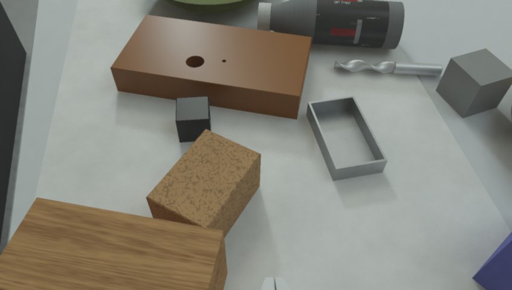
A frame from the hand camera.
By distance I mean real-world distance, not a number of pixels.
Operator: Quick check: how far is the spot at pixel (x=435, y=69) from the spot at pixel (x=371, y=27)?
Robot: 77 mm.
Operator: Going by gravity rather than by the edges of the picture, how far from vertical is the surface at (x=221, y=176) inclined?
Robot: 90°.
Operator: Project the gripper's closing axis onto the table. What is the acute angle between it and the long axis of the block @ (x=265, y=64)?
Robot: 12°.
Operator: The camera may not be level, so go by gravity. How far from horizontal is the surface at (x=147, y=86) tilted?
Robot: 90°.
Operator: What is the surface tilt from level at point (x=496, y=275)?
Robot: 90°.
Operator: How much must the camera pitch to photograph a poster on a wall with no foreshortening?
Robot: 50°.
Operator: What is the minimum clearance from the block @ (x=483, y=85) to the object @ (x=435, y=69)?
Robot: 13 mm.
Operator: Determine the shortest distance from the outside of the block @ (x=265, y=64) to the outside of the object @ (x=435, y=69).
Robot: 27 mm.
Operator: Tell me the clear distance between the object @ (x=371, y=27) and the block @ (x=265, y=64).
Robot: 11 mm.
